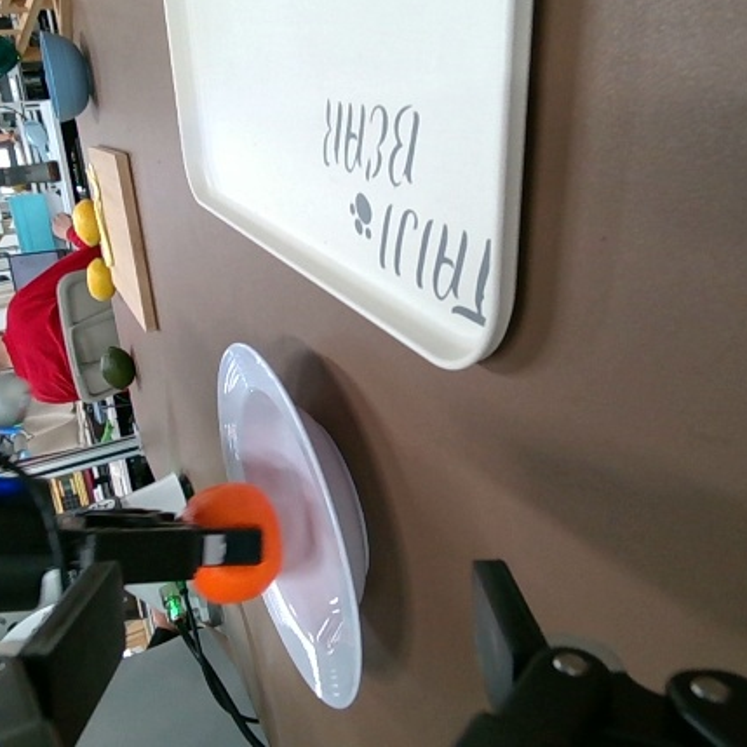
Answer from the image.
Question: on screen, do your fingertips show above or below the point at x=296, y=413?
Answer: The fingertips appear below the point at x=296, y=413 in the image.

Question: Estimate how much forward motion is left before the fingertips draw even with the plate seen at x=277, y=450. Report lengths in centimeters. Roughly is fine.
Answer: It's 27 cm.

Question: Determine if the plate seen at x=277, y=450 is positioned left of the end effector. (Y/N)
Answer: Y

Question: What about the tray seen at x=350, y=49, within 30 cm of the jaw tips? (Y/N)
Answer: Y

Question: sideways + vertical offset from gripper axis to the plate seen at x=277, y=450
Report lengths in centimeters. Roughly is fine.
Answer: Go 3 cm to the left and 5 cm down.

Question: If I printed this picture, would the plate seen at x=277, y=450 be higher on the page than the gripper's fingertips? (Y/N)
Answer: Y.

